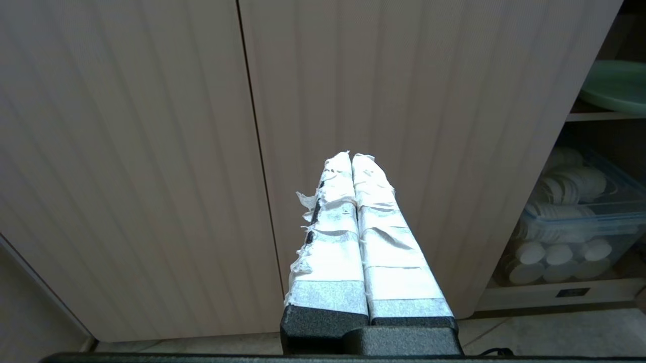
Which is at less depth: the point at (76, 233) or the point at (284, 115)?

point at (284, 115)

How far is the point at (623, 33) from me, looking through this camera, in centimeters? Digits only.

77.2

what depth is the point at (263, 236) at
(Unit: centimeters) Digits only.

54.4

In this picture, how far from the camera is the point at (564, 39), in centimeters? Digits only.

37.6

